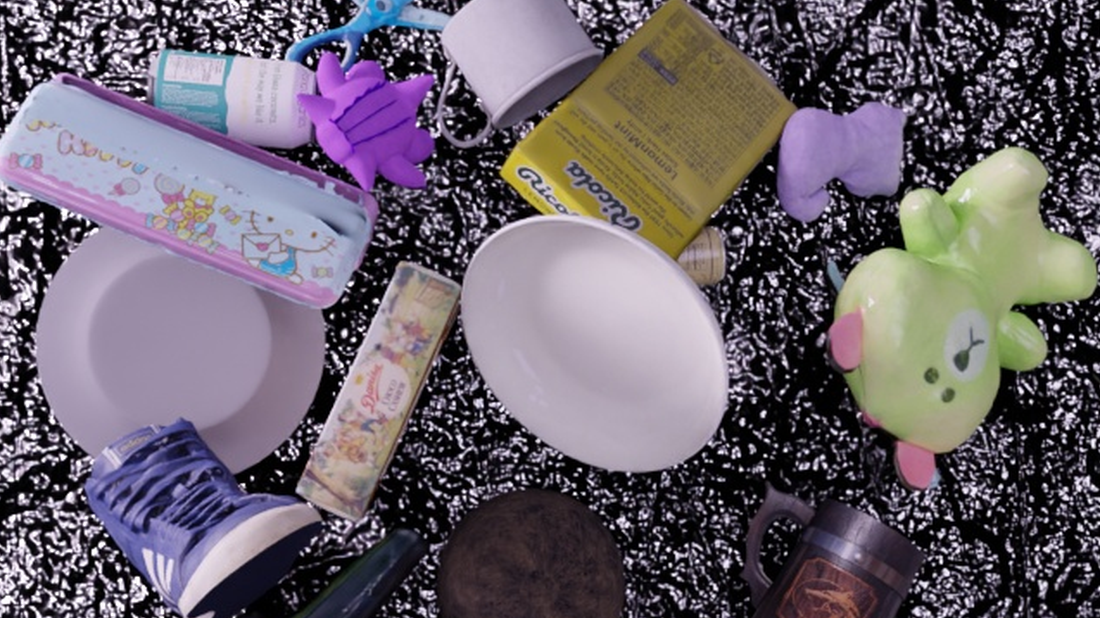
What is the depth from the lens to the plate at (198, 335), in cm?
100.0
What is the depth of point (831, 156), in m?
1.030
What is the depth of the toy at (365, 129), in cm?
98.4
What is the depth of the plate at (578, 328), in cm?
97.6
